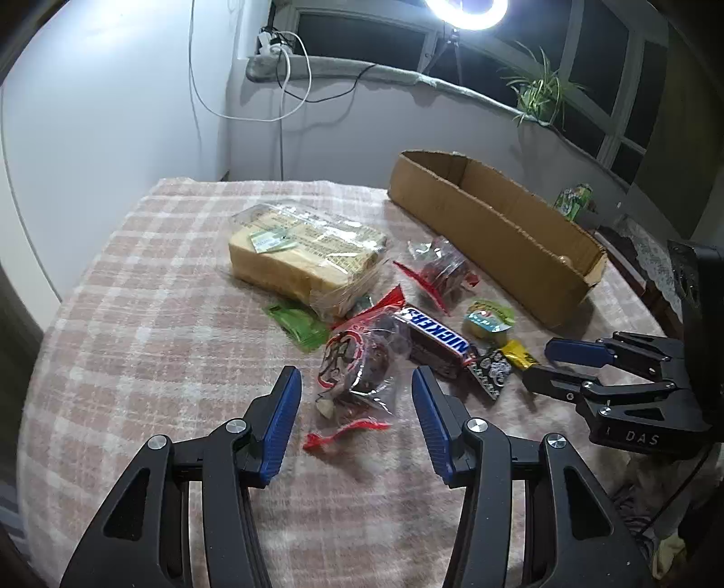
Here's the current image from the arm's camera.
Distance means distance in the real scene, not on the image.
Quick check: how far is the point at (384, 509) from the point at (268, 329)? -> 0.122 metres.
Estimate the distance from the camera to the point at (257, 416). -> 0.081 metres.
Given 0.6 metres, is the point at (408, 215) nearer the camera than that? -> Yep.
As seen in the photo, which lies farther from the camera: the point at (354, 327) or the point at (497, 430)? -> The point at (354, 327).
